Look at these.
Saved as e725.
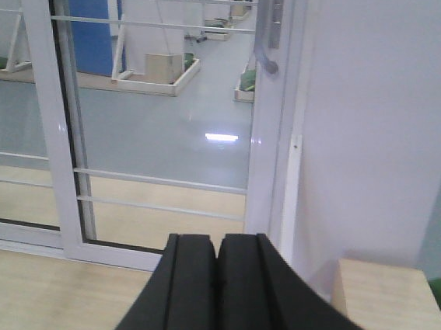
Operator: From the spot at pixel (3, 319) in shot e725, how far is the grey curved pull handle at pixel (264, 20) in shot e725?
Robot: 116.6 cm.
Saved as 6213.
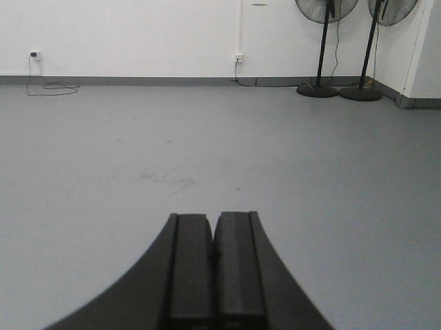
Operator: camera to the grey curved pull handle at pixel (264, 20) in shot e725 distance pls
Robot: 95.3 cm.
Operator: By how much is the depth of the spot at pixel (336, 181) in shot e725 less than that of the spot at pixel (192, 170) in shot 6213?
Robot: 91.9 cm.
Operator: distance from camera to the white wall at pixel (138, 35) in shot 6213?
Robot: 341.7 cm.
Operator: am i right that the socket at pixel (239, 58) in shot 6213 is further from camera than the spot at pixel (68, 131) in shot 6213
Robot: Yes.
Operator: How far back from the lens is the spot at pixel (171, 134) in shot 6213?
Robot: 251.0 cm.
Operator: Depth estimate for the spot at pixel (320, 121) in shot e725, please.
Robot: 105.0 cm.
